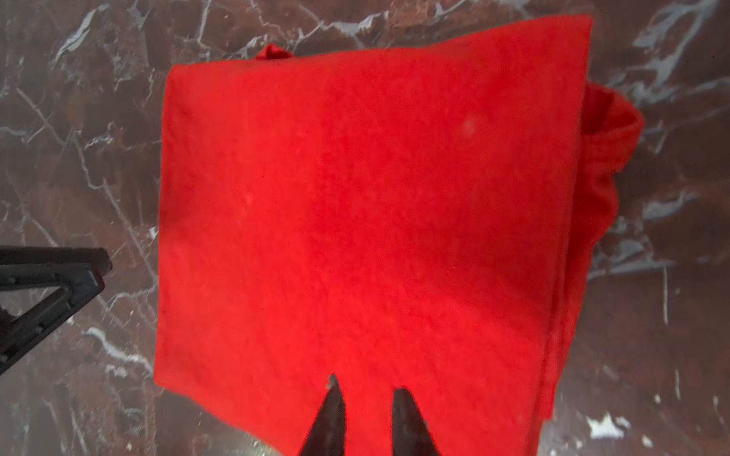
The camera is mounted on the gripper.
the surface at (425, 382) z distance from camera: 0.149 m
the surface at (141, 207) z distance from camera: 0.281 m
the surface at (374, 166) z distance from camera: 0.153 m
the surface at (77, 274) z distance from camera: 0.172 m
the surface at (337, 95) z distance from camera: 0.160 m
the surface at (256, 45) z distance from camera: 0.218 m
